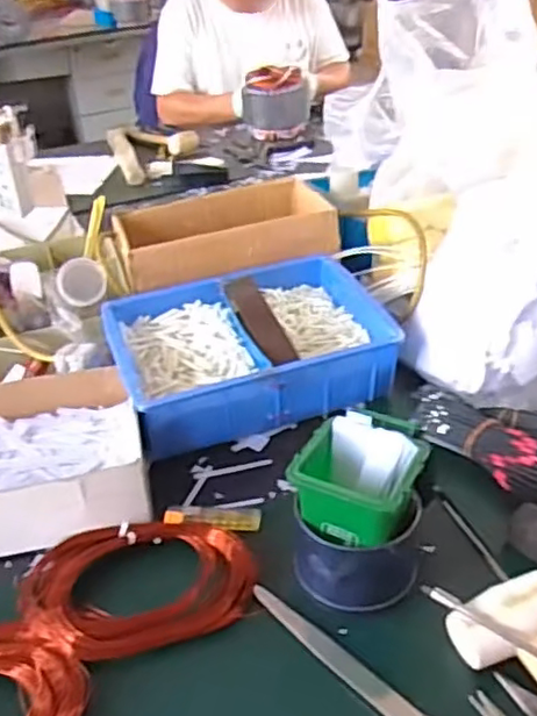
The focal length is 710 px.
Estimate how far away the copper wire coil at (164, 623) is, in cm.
58.5
